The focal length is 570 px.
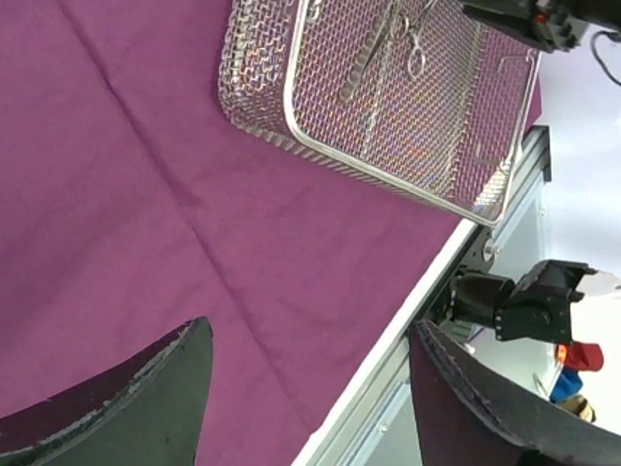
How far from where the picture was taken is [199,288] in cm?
36.8

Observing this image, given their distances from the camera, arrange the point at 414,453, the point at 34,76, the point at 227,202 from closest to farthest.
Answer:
the point at 34,76 < the point at 227,202 < the point at 414,453

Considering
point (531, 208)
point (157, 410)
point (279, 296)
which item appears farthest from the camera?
point (531, 208)

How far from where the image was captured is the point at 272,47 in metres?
0.309

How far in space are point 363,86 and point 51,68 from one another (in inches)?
9.89

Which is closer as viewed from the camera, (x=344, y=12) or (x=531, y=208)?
(x=344, y=12)

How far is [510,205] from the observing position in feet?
2.488

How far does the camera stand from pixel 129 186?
12.56 inches

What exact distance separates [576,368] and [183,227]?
1.246 metres

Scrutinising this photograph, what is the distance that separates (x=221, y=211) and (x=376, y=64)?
195 mm

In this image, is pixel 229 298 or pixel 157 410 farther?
pixel 229 298

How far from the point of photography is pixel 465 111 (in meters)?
0.604

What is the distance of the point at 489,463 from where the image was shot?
2.87 inches

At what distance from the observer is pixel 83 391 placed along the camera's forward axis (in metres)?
0.095

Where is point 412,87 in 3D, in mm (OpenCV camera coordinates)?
(93, -130, 519)

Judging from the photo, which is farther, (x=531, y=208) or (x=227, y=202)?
(x=531, y=208)

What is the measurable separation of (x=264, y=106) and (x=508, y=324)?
1.291 ft

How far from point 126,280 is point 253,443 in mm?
181

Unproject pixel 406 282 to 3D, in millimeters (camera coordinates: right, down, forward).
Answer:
(98, 50, 575)

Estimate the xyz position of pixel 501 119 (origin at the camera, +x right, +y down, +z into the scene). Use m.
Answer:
(0.195, -0.115, 0.581)

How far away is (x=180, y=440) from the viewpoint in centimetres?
11.7

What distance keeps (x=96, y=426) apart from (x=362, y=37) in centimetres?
41.8

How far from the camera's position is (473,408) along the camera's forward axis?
0.085m
